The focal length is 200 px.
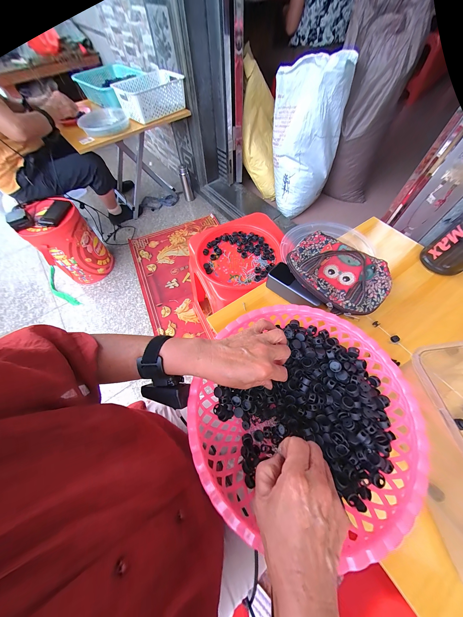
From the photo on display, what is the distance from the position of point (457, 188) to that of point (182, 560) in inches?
37.83

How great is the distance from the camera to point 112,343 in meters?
0.282

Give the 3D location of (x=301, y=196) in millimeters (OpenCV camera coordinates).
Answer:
(437, -694, 1263)

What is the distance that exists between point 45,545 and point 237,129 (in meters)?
1.608

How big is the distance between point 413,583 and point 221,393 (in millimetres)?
358

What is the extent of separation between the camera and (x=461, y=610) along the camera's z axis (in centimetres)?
25.0

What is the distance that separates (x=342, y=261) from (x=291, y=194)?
1.028 m

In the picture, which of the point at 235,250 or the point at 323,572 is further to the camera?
the point at 235,250

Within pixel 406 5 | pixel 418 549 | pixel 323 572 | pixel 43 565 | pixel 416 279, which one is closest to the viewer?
pixel 43 565

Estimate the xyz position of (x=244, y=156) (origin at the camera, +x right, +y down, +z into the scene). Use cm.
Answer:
(8.4, -98.1, 131.6)

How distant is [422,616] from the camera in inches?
10.17

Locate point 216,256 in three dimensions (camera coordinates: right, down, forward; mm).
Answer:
(-43, -149, 587)

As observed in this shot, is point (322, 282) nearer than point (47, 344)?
No

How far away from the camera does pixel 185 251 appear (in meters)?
1.259

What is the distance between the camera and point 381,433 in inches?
11.18

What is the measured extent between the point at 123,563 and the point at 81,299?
46.66 inches

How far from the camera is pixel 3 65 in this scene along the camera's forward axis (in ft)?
3.798

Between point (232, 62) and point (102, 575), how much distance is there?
1696mm

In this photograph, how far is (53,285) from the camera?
3.832 feet

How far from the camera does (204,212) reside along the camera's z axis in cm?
143.9

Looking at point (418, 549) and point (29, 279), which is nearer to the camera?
point (418, 549)

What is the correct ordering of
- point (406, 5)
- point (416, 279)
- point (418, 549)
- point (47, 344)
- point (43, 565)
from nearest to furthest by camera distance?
point (43, 565)
point (47, 344)
point (418, 549)
point (416, 279)
point (406, 5)

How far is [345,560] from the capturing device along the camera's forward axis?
0.210 meters
